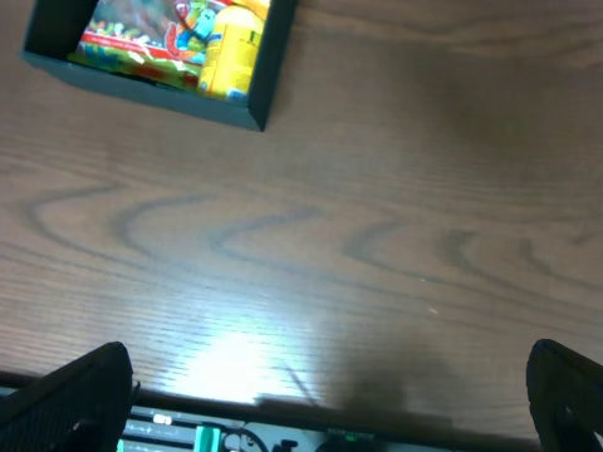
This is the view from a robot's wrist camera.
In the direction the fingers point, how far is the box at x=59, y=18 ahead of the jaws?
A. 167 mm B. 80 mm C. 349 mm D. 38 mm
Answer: C
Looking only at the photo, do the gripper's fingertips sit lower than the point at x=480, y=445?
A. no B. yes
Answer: A
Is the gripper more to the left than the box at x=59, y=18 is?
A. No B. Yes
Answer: A
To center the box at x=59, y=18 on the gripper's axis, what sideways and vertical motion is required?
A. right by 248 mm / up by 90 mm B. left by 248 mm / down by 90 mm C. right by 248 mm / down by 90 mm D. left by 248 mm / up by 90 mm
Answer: D
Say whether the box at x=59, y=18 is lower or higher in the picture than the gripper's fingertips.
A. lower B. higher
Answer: B
